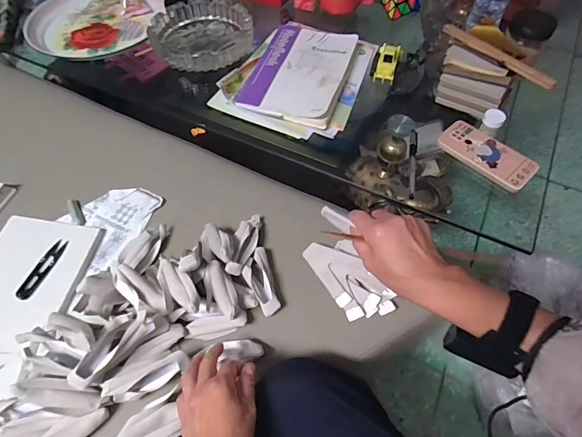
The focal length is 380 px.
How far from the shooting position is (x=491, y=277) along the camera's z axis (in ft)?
2.945

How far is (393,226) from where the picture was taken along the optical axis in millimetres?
393

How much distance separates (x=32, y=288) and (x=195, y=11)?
675mm

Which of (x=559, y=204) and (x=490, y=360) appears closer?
(x=490, y=360)

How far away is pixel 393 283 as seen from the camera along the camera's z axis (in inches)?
15.35

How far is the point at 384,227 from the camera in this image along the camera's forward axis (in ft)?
1.293

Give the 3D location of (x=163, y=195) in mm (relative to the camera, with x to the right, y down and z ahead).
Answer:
(-232, -42, 692)

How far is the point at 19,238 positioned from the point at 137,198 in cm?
19.5

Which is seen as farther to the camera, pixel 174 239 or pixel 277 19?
pixel 277 19

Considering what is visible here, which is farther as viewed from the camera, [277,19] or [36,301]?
[277,19]

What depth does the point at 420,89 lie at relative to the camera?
1.143 m

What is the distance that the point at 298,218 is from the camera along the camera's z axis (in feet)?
2.171

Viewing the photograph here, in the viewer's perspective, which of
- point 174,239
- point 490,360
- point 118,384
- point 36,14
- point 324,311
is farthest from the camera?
point 36,14

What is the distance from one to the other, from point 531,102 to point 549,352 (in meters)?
1.322

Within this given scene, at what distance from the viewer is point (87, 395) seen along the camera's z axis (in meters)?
0.470

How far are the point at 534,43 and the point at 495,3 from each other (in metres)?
0.173

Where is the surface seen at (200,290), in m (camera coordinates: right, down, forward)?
(-0.129, 0.104, 0.548)

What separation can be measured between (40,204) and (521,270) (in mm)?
1004

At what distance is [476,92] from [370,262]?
0.469 m

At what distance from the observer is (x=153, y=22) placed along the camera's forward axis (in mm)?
819

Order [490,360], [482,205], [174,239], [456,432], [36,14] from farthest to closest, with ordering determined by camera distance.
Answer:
[482,205] > [36,14] > [456,432] > [174,239] > [490,360]

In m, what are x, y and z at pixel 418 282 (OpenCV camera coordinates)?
(0.126, 0.063, 0.378)

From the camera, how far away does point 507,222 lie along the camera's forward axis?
3.733ft
